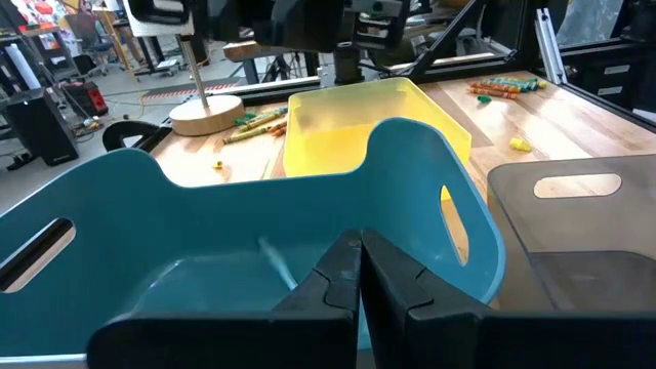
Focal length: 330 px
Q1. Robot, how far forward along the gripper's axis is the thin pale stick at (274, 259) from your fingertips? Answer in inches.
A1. 6.6

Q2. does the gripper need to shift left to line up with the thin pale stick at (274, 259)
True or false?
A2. true

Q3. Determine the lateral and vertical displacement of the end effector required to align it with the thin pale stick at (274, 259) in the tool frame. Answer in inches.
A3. 2.4 to the left, 4.4 down

